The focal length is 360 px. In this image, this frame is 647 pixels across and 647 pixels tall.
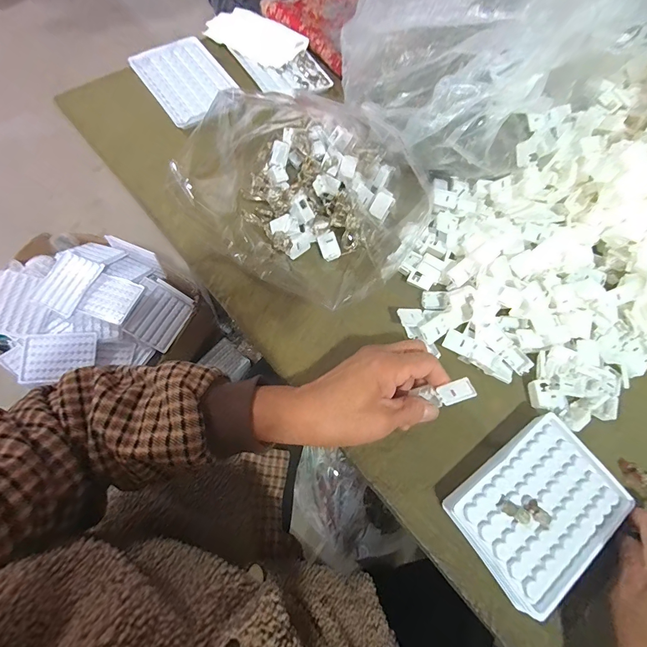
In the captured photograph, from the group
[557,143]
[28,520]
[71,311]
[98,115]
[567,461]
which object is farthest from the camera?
[71,311]

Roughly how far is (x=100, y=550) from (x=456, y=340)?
0.321 meters

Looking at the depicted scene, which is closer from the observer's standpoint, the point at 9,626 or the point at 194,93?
the point at 9,626

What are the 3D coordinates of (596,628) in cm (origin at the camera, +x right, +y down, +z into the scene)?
(21.6, 24.2, 28.5)

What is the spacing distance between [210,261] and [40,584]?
10.79 inches

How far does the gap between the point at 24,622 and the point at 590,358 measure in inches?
17.73

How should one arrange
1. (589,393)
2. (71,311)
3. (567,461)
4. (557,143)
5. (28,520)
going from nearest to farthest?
(28,520) < (567,461) < (589,393) < (557,143) < (71,311)

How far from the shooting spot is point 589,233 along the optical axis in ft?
1.282

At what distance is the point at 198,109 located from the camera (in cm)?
43.3

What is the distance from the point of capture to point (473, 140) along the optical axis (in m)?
0.347

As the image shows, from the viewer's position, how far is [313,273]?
383mm

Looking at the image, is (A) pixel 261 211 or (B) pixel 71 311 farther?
(B) pixel 71 311

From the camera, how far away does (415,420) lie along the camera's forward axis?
0.963 feet

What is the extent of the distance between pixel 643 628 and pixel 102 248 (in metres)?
0.962

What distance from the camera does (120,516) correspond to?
1.228 ft

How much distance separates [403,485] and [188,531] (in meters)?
0.232

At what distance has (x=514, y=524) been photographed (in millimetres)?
285

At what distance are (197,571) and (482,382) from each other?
291mm

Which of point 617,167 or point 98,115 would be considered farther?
point 98,115

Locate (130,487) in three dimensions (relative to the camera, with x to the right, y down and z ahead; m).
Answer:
(-0.158, 0.134, 0.294)

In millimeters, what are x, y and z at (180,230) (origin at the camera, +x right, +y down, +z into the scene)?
(-154, -100, 385)

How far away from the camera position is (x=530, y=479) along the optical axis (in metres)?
0.301

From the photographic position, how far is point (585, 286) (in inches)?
14.31
